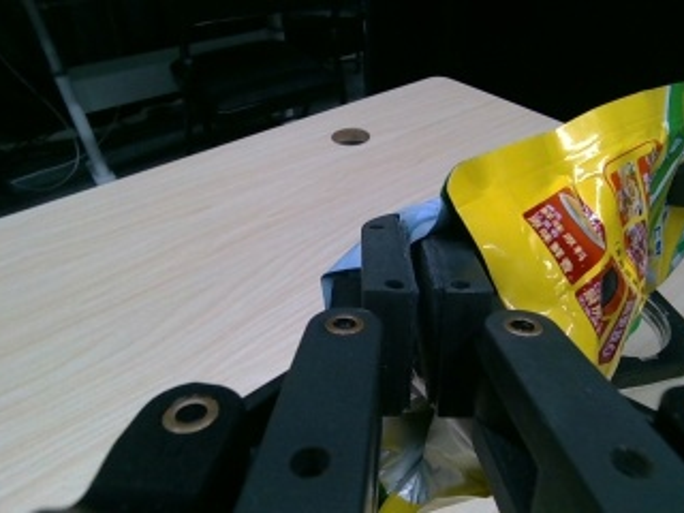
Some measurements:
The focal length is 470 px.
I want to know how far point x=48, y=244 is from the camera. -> Roughly 0.5 meters from the viewpoint.
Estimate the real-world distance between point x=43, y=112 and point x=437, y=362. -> Around 2.1 meters.
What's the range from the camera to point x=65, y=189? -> About 1.7 meters.
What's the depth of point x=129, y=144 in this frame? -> The camera is 1.9 meters from point x=129, y=144.
